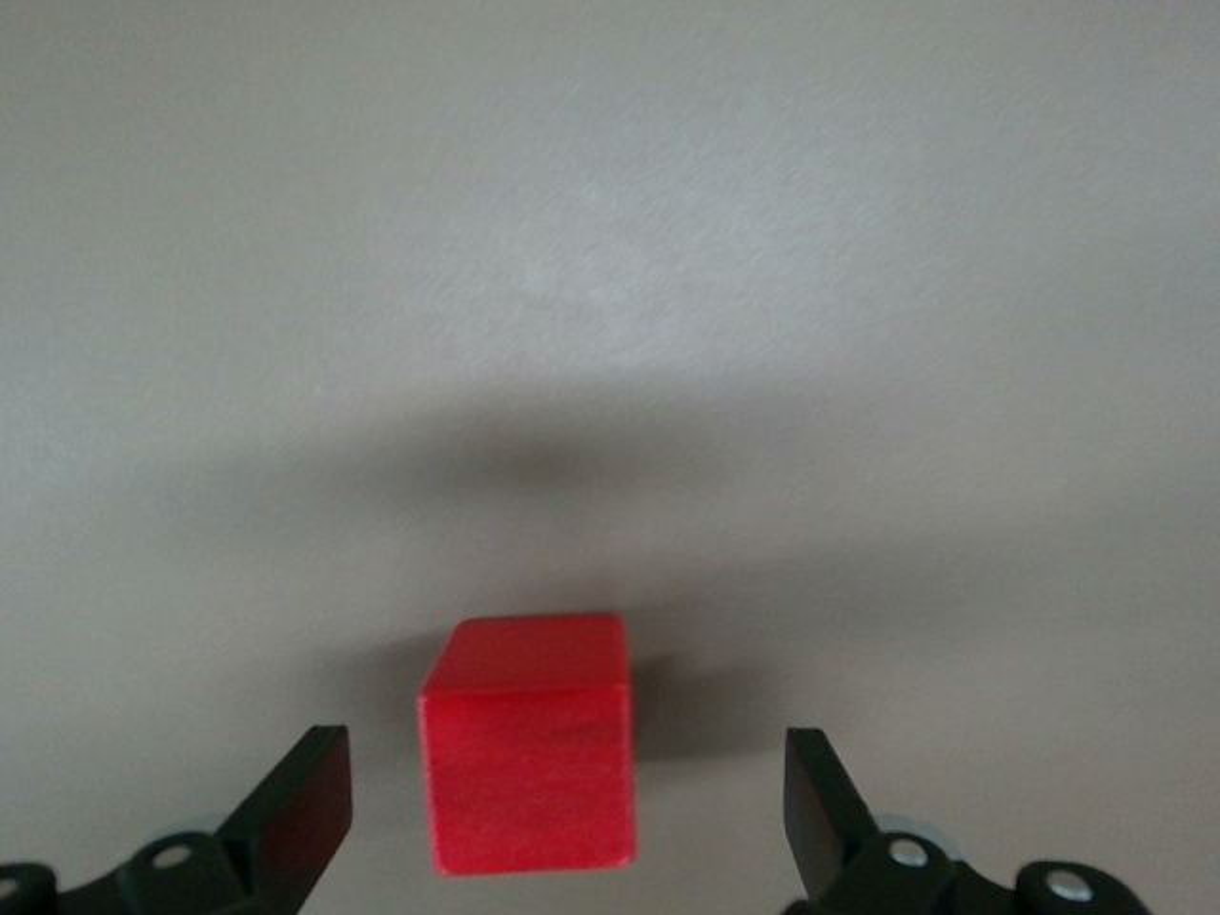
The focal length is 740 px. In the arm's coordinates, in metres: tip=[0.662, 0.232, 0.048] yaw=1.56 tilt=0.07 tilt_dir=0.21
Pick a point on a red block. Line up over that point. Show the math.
Red block: pixel (528, 744)
Where the gripper would land: (572, 715)
Offset right in the picture ≈ -0.010 m
Offset up in the picture ≈ -0.007 m
Picture right, in the arm's axes = (cos(yaw), sin(yaw)) = (cos(1.56), sin(1.56)) = (0.011, 1.000)
Picture up, in the arm's axes = (-sin(yaw), cos(yaw)) = (-1.000, 0.011)
Move = offset right × picture right + offset up × picture up = -0.010 × (0.011, 1.000) + (-0.007) × (-1.000, 0.011) = (0.007, -0.010) m
Goal = tip + move = (0.662, 0.232) + (0.007, -0.010) = (0.669, 0.222) m
Distance to move = √(0.007² + (-0.010)²) = 0.012 m
Already lined up (within 0.02 m)? 0.012 < 0.02, so yes
